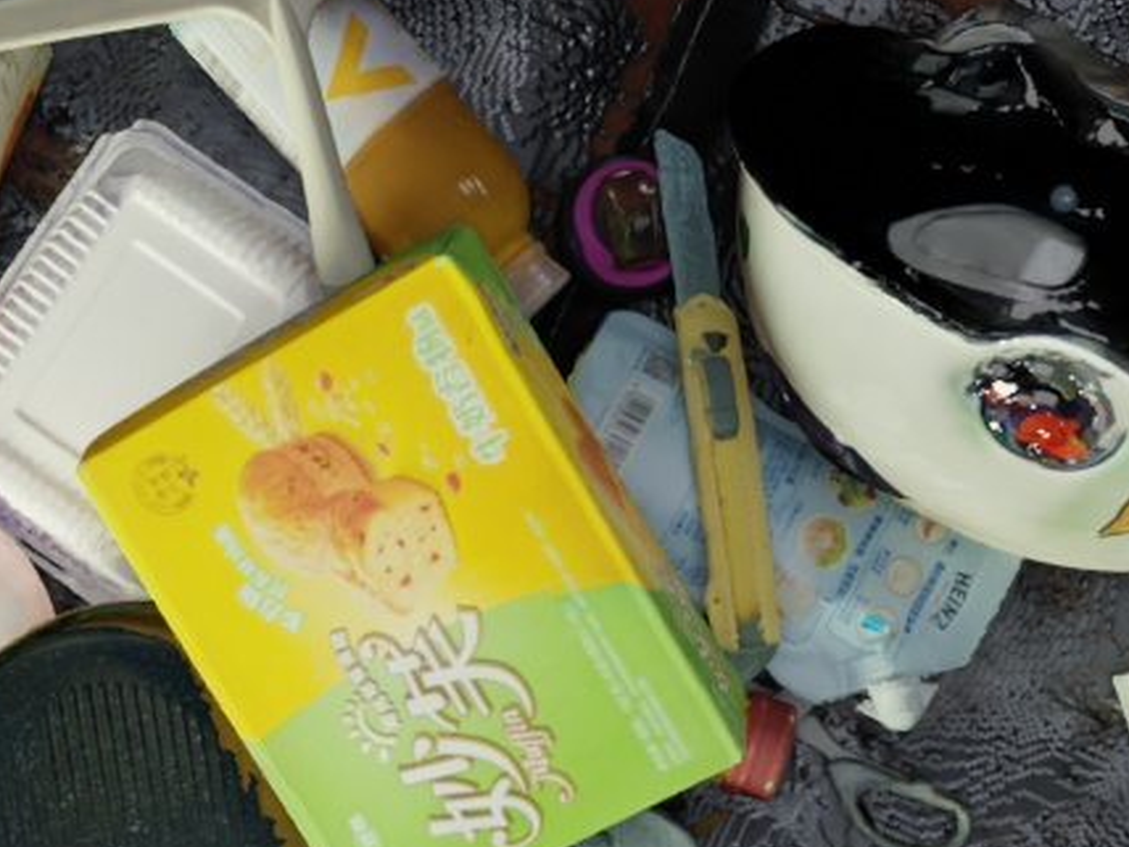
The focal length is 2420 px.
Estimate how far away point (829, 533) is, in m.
0.92
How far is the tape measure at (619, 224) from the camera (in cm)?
95.0
